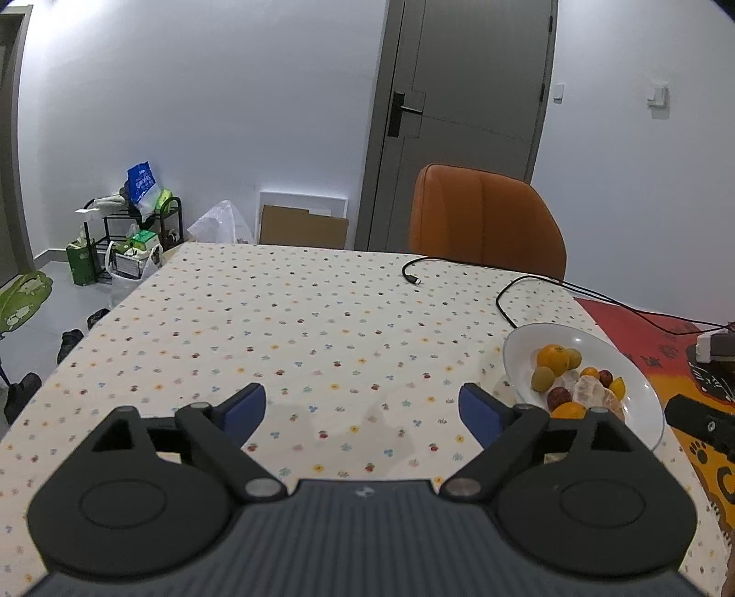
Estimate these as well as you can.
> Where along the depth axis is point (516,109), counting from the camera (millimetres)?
Its depth is about 1443 mm.
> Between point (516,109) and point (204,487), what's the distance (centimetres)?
approx 193.3 cm
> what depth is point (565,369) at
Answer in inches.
13.0 in or so.
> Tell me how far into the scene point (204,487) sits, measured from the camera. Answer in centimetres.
Approximately 5.5 cm.
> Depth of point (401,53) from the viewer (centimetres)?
Roughly 131.8 cm from the viewpoint.
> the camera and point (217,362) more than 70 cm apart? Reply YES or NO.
NO
